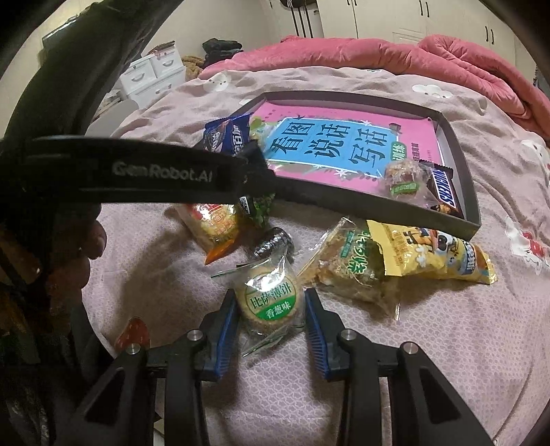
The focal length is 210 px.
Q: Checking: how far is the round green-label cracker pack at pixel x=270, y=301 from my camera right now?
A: 10.0 cm.
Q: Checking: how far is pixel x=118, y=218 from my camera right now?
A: 22.8 cm.
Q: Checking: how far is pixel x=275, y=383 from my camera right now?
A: 9.4 cm.
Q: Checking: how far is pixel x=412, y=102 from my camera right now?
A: 26.1 cm.
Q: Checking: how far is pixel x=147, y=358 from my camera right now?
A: 5.9 cm.
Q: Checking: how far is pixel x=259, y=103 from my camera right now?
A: 32.7 cm.
